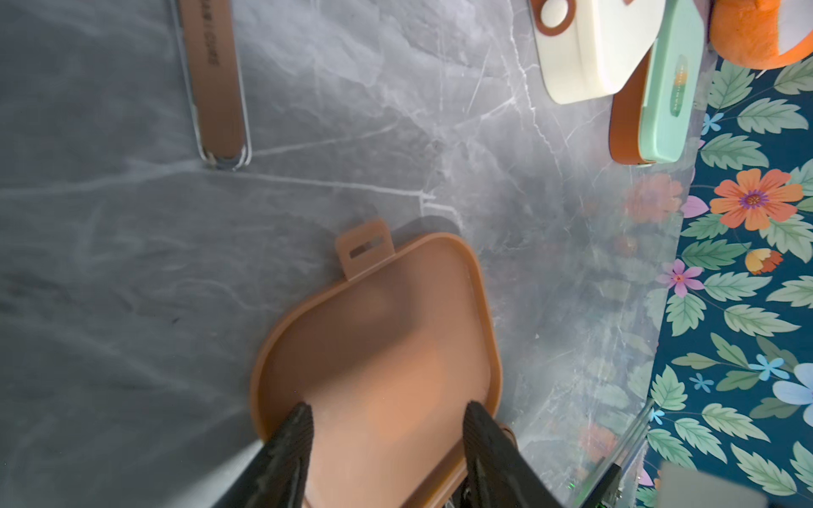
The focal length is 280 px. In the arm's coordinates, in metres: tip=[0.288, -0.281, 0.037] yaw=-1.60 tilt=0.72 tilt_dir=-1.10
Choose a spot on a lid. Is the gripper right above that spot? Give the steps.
Lid: pixel (386, 335)
Spot straight below the gripper: (363, 388)
Gap right in the image ≈ 0.011 m
Gap up in the image ≈ 0.017 m
Image right, in the arm's axes = (cos(yaw), sin(yaw)) = (cos(-1.60), sin(-1.60)) = (-0.029, -1.000)
Image up, in the arm's axes = (-sin(yaw), cos(yaw)) = (1.000, -0.029)
Move = gap right · image right + gap up · image up = 0.011 · (-0.029, -1.000) + 0.017 · (1.000, -0.029) = (0.017, -0.011) m
New position = tip + move = (0.288, -0.281) + (0.017, -0.011) = (0.305, -0.292) m
Distance to move = √(0.017² + (-0.011)²) = 0.02025 m
Lined up (within 0.02 m)? 0.02025 ≥ 0.02, so no
